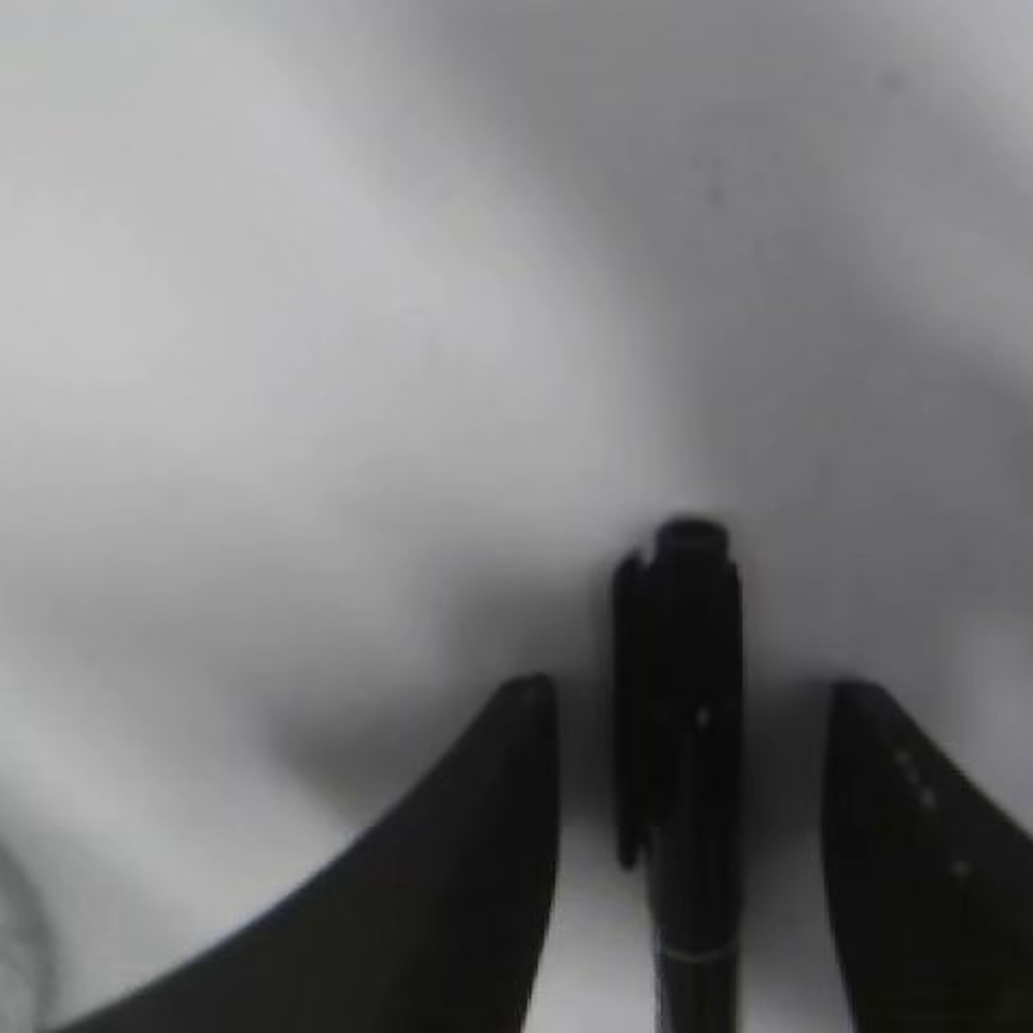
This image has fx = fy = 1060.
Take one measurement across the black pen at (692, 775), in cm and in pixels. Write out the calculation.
Physical size ~ 1.4 cm
Edges: (616, 775), (739, 775)
Apparent size = 739 - 616 = 123 px
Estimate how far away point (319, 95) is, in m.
0.096
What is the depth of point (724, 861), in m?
0.119
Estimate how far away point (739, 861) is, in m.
0.123
